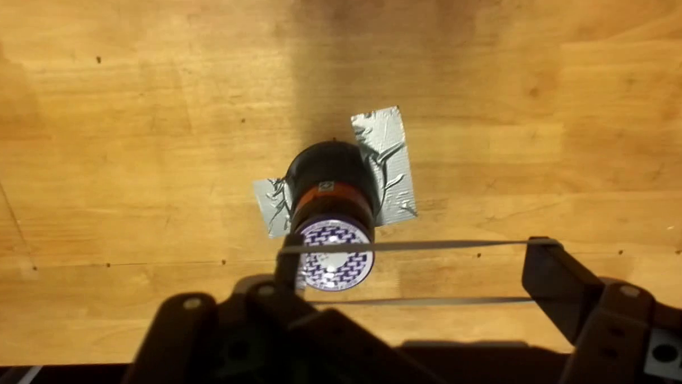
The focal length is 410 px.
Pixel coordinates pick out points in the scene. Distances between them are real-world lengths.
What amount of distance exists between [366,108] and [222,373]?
0.33m

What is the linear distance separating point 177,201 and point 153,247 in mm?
65

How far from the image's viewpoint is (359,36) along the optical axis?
1.244 ft

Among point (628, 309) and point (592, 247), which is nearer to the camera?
point (628, 309)

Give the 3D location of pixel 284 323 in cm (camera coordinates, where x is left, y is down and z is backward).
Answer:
(1.3, 3.1, -9.8)

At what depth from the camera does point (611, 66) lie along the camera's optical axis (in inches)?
15.34

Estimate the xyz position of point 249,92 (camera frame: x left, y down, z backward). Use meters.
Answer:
(0.088, -0.096, -0.398)

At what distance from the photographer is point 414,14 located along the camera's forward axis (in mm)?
372

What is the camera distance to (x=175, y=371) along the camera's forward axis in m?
0.08

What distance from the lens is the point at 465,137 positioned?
1.365ft

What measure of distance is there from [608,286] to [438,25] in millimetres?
311

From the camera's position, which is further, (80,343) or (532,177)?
(80,343)

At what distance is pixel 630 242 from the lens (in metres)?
0.46

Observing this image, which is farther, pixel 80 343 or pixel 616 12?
pixel 80 343

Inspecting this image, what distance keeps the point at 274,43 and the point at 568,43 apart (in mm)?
270

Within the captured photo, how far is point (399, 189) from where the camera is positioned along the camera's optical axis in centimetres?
43.6

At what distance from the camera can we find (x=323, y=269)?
31.6 centimetres

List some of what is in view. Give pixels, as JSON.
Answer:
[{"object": "rubber band", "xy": [443, 245]}]
